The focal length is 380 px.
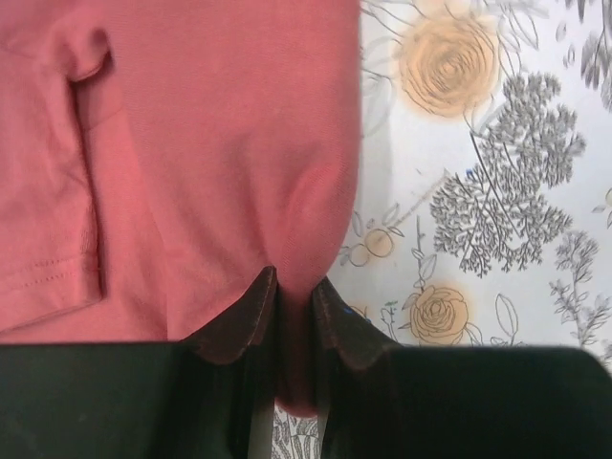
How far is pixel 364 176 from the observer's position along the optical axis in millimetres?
159

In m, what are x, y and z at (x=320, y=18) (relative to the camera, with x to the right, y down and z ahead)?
(0.008, -0.077, 0.134)

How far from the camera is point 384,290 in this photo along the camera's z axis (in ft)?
0.542

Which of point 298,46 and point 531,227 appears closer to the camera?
point 298,46

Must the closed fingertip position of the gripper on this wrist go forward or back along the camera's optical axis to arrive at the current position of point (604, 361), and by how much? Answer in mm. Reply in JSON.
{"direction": "forward", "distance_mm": 19}

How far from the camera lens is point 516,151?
156mm

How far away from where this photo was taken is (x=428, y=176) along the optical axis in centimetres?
15.8

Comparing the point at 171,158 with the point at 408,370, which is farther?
the point at 171,158

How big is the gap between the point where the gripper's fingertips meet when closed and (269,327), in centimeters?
5.7

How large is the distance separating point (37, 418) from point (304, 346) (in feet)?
0.332

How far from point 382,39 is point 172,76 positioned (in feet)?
0.278

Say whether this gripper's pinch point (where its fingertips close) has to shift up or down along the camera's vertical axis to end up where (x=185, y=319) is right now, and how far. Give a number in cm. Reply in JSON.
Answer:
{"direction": "down", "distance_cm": 1.9}

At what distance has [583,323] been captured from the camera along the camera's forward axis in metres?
0.166

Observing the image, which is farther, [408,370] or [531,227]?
[531,227]

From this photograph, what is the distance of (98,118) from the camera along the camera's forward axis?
0.152m

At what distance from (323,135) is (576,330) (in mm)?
143

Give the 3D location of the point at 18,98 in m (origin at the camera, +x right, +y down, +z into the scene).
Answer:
(-0.111, -0.053, 0.147)

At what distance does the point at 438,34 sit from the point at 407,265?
0.314ft

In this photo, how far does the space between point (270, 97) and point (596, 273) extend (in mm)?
158

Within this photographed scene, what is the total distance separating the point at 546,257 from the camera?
0.531 ft

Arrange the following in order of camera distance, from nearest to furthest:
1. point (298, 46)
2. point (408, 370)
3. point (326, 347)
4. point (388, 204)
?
point (408, 370) < point (326, 347) < point (298, 46) < point (388, 204)

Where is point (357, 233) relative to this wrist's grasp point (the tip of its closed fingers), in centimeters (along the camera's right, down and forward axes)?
(2.7, -1.8, 1.3)

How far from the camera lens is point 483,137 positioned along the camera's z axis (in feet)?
0.510

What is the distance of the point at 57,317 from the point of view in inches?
6.51

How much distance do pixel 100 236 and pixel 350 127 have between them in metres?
0.113

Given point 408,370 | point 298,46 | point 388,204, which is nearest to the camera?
point 408,370

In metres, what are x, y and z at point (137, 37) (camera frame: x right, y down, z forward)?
(-0.060, -0.073, 0.139)
